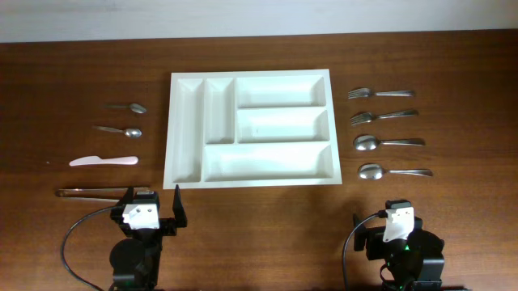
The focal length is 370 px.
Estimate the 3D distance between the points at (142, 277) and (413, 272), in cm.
46.2
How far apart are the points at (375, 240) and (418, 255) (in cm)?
12.2
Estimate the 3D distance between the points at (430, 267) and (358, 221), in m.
0.199
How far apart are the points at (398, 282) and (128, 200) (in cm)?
55.7
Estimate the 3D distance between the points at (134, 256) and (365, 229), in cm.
44.0
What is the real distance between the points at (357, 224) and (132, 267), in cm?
44.5
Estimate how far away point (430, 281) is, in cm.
61.5
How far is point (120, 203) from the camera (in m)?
0.742
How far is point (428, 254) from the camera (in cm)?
59.9
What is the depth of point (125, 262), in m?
0.601
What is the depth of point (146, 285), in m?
0.628
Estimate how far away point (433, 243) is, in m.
0.619
